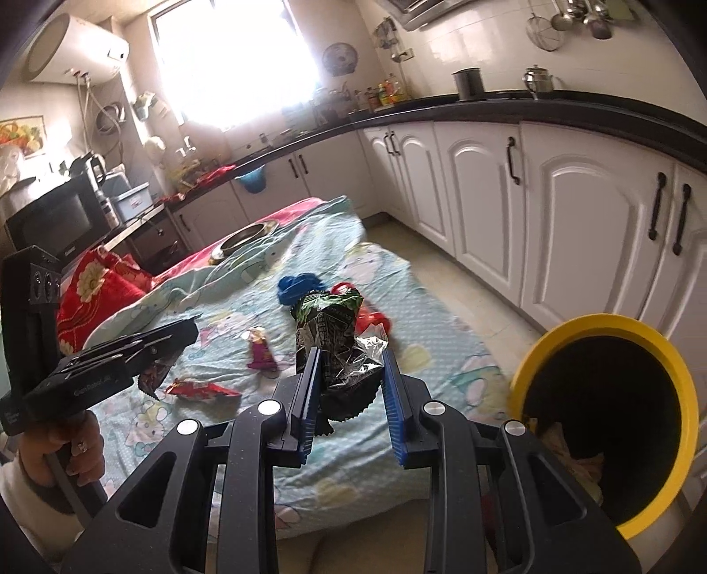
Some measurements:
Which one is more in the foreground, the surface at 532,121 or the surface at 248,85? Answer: The surface at 532,121.
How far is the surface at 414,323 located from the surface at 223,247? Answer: 22.6 inches.
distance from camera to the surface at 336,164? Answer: 60.2 inches.
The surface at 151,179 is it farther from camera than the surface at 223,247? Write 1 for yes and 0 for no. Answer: 1
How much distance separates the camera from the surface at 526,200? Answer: 22.2 inches.
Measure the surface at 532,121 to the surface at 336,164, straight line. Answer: 50.5 inches.
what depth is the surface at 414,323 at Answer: 10.7 inches.
